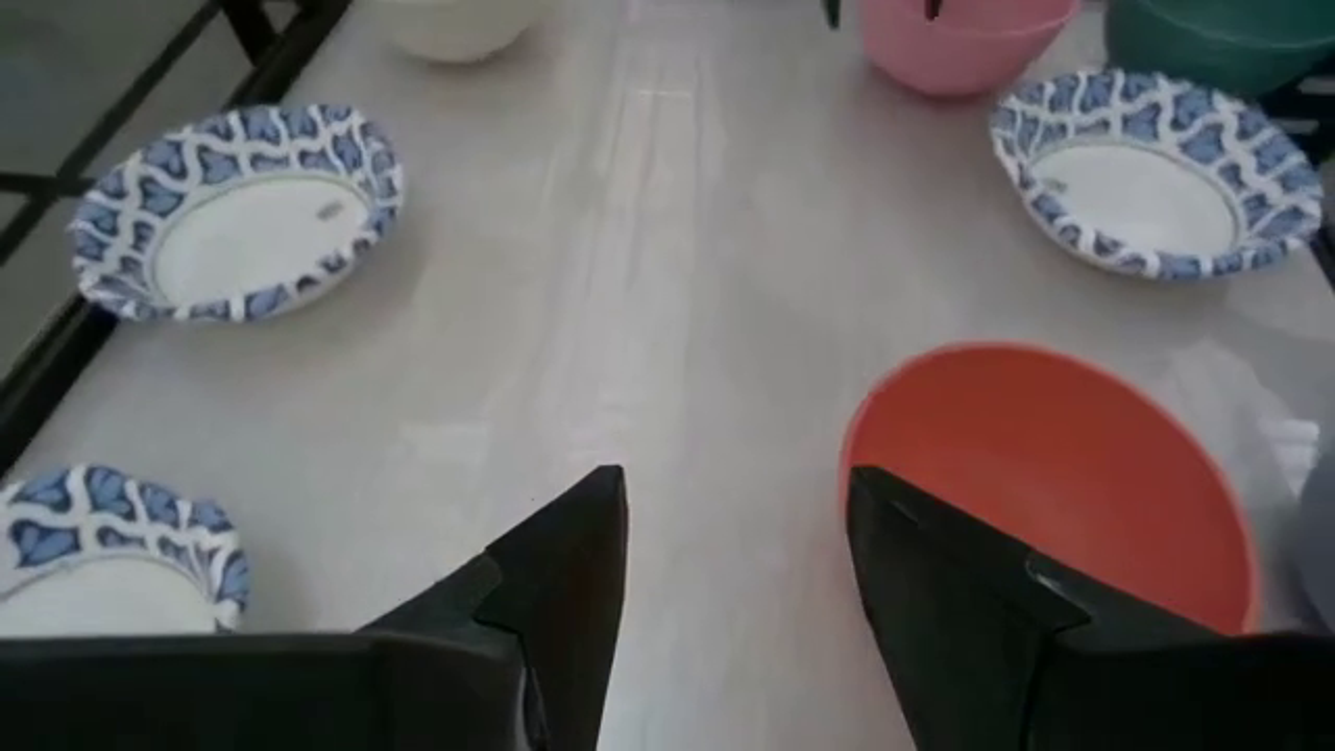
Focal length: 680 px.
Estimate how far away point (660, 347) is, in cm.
38.4
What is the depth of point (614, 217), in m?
0.44
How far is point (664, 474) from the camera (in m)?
0.34
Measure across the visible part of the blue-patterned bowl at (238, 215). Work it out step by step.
Real size ≈ 17.9 cm
Opposite edges: (77, 249), (404, 183)
Apparent size = √((404 − 77)² + (249 − 183)²) = 334 px
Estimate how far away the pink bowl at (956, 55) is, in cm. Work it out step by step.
Real size ≈ 12.2 cm
Opposite edges: (864, 47), (1046, 47)
Apparent size = 1046 − 864 = 182 px
Depth = focal length × real size ÷ apparent size = 680 × 12.2 ÷ 182 = 45.6 cm
